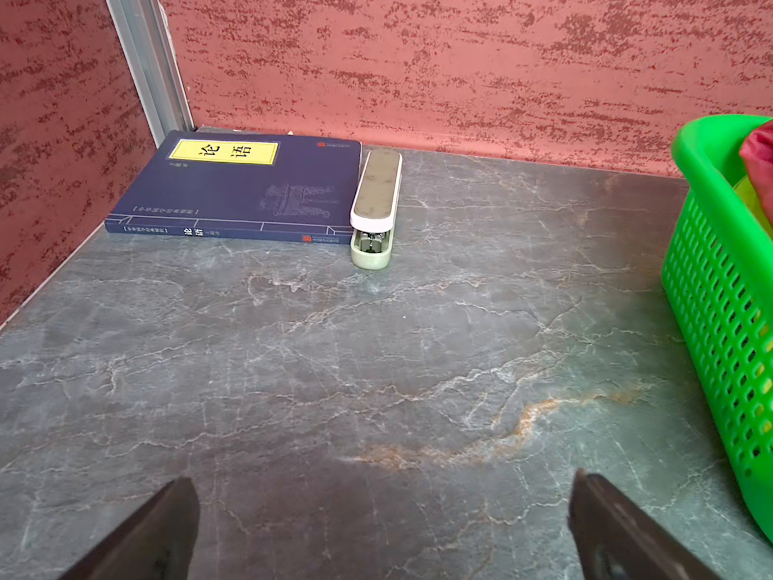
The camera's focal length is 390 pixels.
The pale stapler has a depth from the camera of 27.0 centimeters.
In reality, the pale stapler is 3.0 centimeters wide.
The distance between the lens and the dark blue book is 32.5 centimeters.
As the crow flies, the dark blue book near x=241, y=188 to the pale stapler near x=374, y=199 is 12.7 centimeters.
